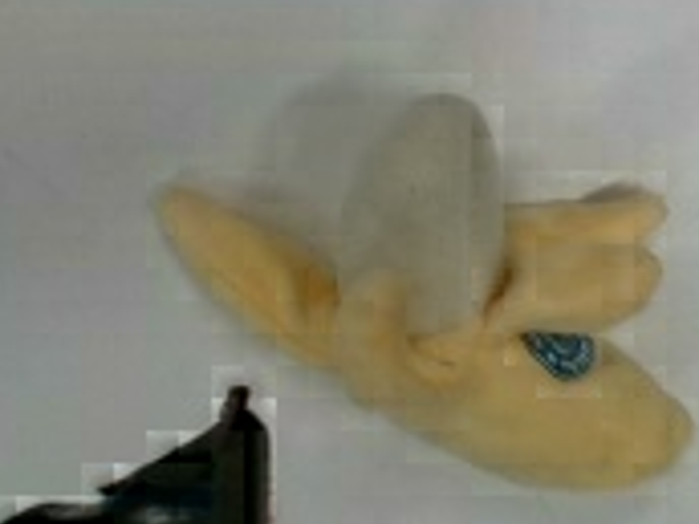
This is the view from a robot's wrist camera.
The spot at pixel column 140, row 67 appears at a camera distance of 315 millimetres.
The distance from the camera to the spot at pixel column 225, row 493 is 128 millimetres.
The banana at column 449, row 314 is at a depth of 278 millimetres.
The range from the camera to the spot at pixel column 14, row 233 is 312 millimetres.
From the lens, the spot at pixel column 172, row 233 is about 305 millimetres away.
